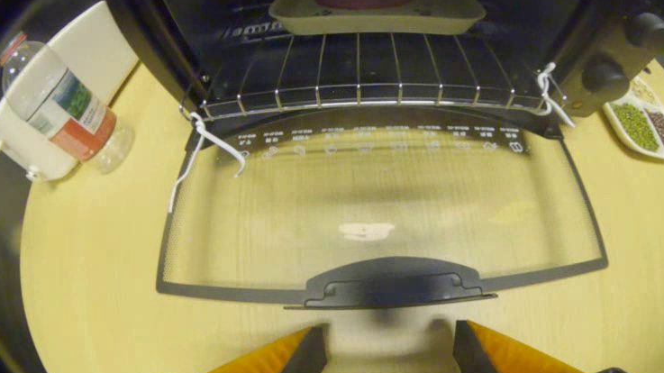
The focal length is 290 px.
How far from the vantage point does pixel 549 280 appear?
0.14 metres

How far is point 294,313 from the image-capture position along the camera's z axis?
0.15m

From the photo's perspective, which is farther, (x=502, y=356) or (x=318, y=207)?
(x=318, y=207)

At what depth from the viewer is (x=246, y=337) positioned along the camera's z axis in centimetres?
14.8

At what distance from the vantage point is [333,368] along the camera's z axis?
0.440ft

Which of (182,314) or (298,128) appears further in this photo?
(298,128)

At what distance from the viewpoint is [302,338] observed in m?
0.13

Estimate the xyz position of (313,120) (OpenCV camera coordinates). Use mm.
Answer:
(-15, -57, 212)

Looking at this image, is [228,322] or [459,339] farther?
[228,322]

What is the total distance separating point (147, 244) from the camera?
0.19 metres

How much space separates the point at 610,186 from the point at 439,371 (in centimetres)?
21.6

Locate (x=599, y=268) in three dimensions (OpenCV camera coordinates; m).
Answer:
(0.187, 0.064, 0.130)

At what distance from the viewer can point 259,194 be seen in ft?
0.62

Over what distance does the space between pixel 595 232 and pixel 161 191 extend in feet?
1.12

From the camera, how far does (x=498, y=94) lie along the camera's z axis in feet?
0.49

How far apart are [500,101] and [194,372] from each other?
28.5cm

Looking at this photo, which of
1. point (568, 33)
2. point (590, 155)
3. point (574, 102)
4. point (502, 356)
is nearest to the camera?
point (502, 356)

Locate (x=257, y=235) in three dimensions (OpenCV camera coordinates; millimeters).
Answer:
(-48, 34, 177)

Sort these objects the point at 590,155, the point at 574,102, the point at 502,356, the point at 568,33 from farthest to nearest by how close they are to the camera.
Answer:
the point at 590,155, the point at 574,102, the point at 568,33, the point at 502,356

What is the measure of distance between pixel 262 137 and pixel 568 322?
0.27m

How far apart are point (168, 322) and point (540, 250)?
0.26 meters

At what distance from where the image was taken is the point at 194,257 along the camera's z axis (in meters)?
0.18

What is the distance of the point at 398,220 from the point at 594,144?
0.670 feet
